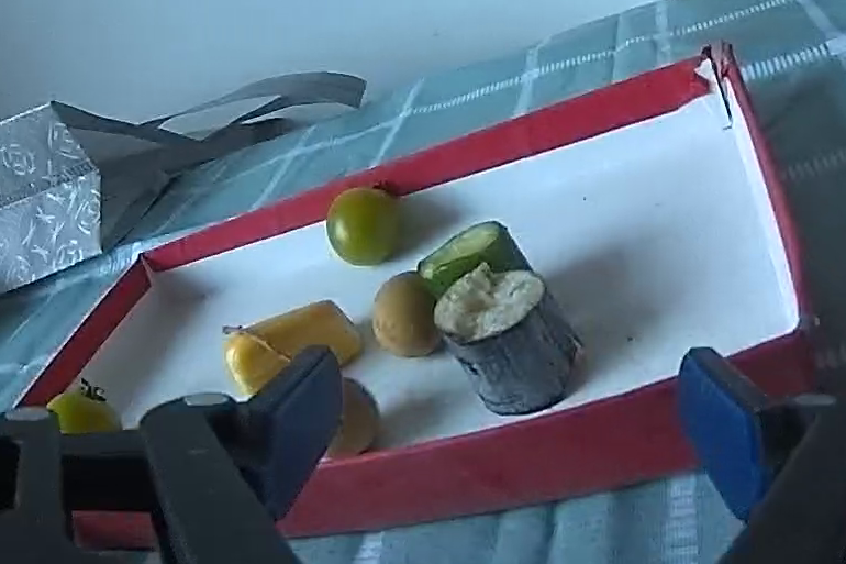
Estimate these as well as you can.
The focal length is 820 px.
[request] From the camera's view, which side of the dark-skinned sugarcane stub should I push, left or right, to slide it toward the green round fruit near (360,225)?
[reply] right
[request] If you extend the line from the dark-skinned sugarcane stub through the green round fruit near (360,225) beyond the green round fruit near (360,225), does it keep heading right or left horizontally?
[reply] left
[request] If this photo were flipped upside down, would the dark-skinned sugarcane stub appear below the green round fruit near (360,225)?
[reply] no
